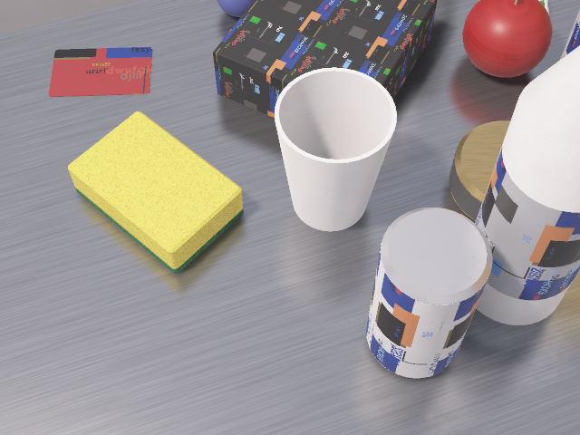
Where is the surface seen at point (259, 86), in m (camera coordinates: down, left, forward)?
(-0.106, 0.024, 0.681)

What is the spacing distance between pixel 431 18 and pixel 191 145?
0.232 metres

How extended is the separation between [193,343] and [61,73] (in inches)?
11.15

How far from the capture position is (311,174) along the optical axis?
0.572 meters

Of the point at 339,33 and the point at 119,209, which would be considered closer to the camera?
the point at 119,209

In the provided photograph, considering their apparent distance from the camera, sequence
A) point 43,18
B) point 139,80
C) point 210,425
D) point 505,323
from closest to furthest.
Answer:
point 210,425 < point 505,323 < point 139,80 < point 43,18

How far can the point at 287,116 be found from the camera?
1.963 ft

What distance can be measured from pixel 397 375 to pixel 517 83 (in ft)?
0.957

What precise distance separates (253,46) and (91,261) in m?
0.213

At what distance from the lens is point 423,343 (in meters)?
0.529

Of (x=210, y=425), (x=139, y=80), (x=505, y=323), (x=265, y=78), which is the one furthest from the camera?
(x=139, y=80)

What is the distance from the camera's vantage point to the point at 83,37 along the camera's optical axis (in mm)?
755

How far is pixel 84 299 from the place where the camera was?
616mm

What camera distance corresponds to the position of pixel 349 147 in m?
0.647

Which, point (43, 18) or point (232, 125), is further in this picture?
point (43, 18)

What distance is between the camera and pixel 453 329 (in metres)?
0.519

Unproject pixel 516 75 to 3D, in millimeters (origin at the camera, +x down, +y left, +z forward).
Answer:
(-119, -190, 708)

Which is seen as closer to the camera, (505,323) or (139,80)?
(505,323)

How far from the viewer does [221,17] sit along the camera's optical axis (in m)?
0.768

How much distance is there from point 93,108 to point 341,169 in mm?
258

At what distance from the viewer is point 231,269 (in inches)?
24.77

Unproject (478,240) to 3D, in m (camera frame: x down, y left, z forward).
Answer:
(0.014, -0.112, 0.500)

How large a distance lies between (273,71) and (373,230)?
0.487 ft
